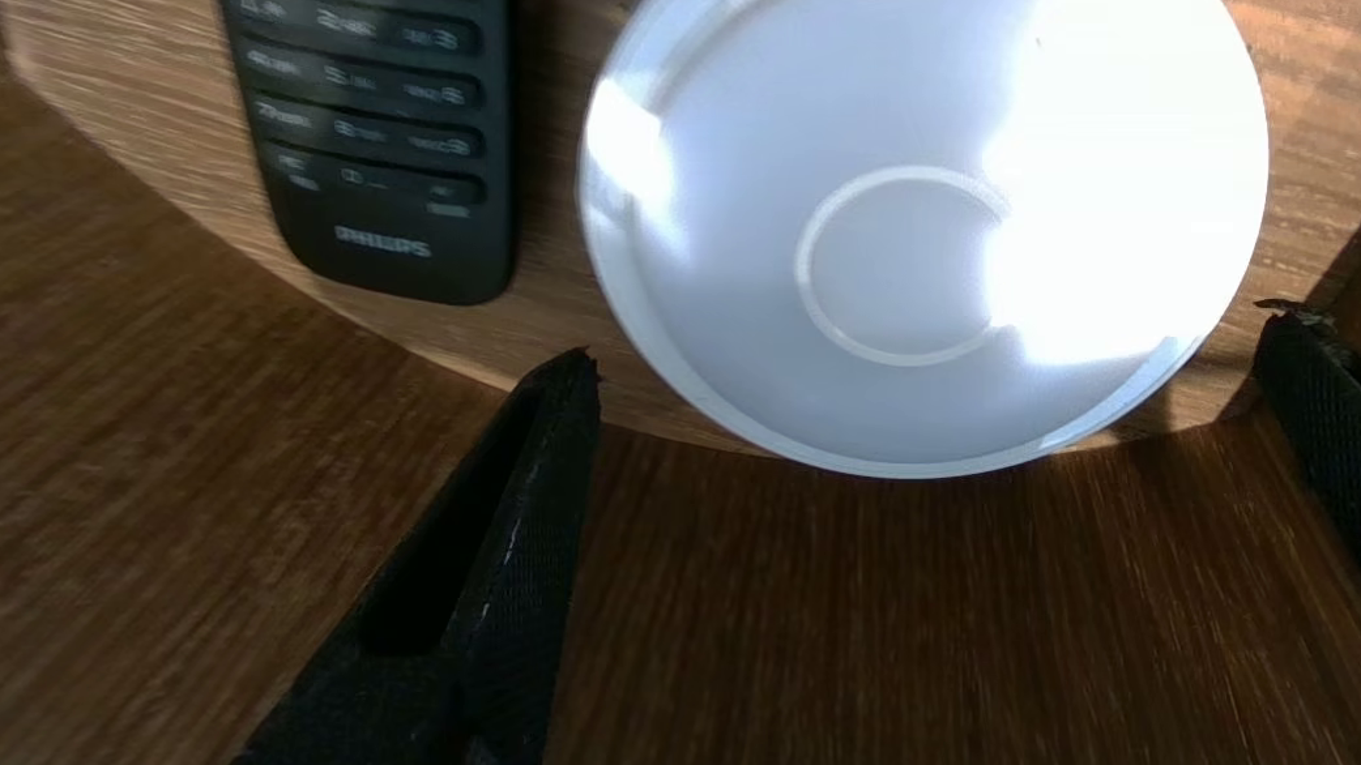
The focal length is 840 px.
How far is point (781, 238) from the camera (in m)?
0.099
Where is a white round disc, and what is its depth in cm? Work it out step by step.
Location: (918, 156)
Edge pixels: (577, 168), (1267, 168)
Apparent size = 1267 - 577 = 690 px
True size ≈ 7.9 cm
Depth = focal length × true size / apparent size = 840 × 7.9 / 690 = 9.6 cm
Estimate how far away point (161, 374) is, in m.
0.154
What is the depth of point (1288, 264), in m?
0.157
